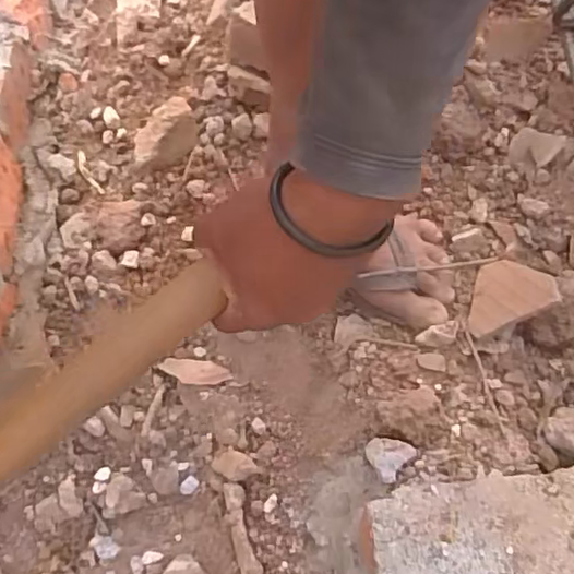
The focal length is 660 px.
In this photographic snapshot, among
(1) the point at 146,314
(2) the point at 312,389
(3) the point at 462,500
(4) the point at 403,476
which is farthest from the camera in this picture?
(2) the point at 312,389

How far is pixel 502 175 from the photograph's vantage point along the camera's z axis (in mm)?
689

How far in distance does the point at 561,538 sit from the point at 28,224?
0.600 meters

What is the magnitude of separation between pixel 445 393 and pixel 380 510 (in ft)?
0.493

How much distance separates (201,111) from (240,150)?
0.064 m

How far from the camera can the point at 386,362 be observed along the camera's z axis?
652 mm

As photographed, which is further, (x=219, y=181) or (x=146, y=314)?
(x=219, y=181)

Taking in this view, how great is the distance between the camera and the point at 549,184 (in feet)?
2.201

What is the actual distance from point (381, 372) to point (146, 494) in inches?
10.73

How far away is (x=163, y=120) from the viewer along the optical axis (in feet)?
2.419

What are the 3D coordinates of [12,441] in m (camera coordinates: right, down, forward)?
(-0.158, 0.089, 0.387)

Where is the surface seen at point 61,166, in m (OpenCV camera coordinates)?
(-0.263, -0.141, 0.785)

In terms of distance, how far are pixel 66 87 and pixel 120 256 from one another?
26.9cm

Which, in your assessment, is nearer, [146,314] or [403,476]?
[146,314]

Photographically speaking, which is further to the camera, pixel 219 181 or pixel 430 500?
pixel 219 181

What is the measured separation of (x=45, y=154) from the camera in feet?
2.619

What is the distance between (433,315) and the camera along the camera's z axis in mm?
651

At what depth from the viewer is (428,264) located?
666 millimetres

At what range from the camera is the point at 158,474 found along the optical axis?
0.687m

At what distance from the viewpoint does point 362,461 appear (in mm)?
622

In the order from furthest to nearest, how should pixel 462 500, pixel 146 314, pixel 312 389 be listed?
pixel 312 389 > pixel 462 500 > pixel 146 314

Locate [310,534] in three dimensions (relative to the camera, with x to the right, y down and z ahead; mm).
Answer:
(24, 242, 643)

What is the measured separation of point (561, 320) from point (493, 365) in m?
0.076
